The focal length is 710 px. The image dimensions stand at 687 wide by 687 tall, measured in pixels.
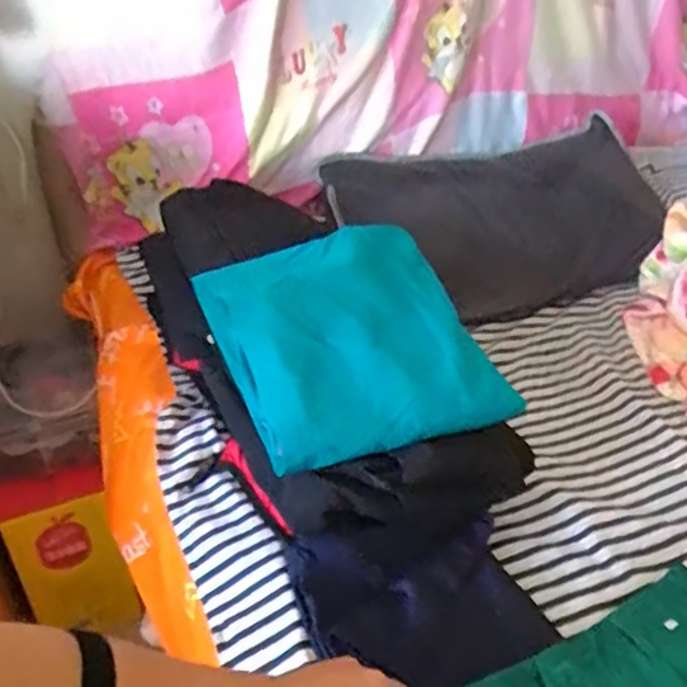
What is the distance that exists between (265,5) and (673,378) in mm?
795

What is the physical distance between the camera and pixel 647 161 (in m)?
1.422

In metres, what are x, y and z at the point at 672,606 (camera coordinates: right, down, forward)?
(0.300, 0.240, 0.647)

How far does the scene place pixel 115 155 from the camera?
3.468ft

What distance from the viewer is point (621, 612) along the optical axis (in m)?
0.650

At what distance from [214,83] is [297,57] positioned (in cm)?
14.8

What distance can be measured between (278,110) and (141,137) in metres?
0.223

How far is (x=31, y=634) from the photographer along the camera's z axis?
1.179ft

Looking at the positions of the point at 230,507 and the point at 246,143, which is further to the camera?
the point at 246,143

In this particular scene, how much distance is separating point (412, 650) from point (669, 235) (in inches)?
29.19

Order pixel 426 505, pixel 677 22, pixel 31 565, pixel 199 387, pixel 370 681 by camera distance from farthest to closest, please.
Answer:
pixel 677 22 → pixel 31 565 → pixel 199 387 → pixel 426 505 → pixel 370 681

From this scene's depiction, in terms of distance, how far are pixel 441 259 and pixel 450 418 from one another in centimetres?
47.9

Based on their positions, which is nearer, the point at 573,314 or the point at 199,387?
the point at 199,387

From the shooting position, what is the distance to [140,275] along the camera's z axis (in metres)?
1.046

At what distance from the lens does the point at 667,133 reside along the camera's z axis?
1.507 m

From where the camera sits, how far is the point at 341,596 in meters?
0.636

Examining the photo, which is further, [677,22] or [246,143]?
[677,22]

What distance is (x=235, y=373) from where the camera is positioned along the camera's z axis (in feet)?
2.272

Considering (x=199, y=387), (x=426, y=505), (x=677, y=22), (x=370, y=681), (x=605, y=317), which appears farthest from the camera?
(x=677, y=22)

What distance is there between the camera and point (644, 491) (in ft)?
2.653

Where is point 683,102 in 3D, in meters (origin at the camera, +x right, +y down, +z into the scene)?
(0.708, -0.502, 1.474)

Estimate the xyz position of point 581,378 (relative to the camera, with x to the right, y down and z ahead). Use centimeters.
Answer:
(32.7, 4.8, 97.5)

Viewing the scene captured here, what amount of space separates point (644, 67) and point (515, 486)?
1071mm
